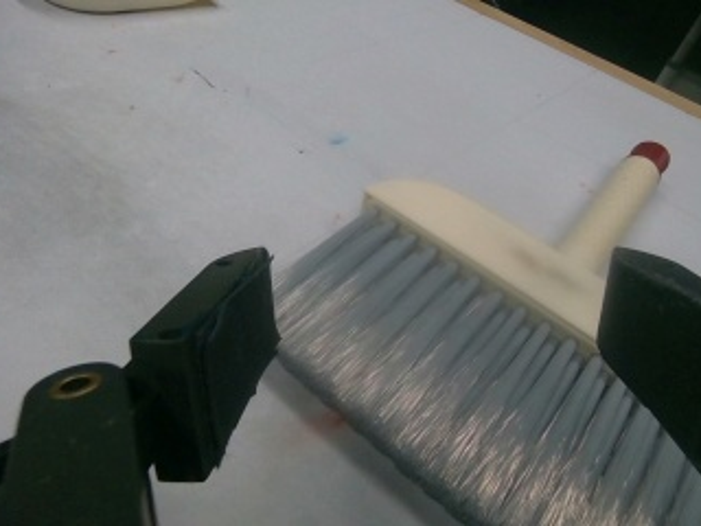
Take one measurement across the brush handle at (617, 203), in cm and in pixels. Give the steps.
Actual span ≈ 1.9 cm
Edges: (601, 191), (634, 216)
Span in the image = √((634 - 601)² + (216 - 191)²) = 41 px
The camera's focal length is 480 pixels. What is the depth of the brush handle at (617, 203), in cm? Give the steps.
Distance from the camera = focal length · actual span / span in the image = 480 · 1.9 / 41 = 22.2 cm
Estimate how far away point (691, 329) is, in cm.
7.5
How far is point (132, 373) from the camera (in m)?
0.07
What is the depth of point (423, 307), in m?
0.16
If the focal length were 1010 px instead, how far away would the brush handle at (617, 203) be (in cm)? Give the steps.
Distance from the camera = focal length · actual span / span in the image = 1010 · 1.9 / 41 = 46.8 cm
